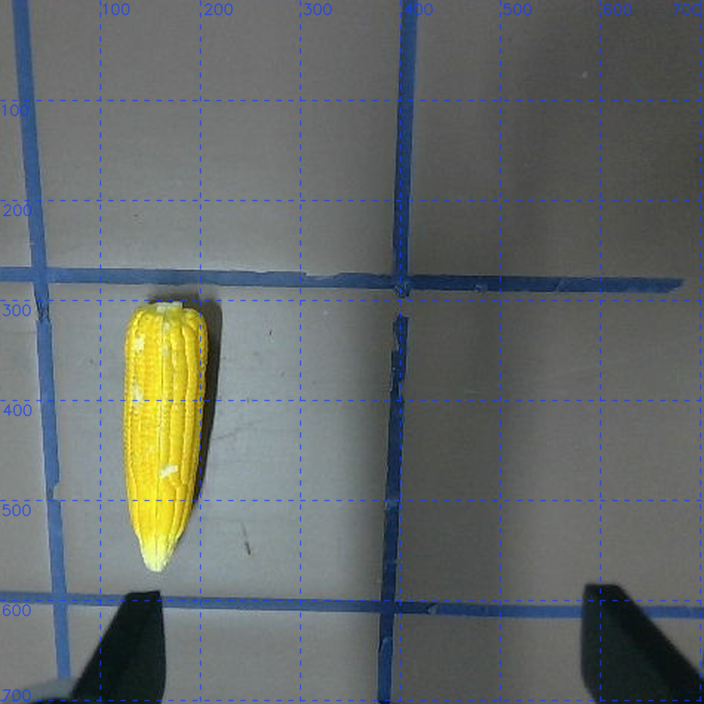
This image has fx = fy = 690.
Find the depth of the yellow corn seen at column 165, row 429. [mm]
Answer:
428
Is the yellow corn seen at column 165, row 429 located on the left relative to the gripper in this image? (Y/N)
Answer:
Y.
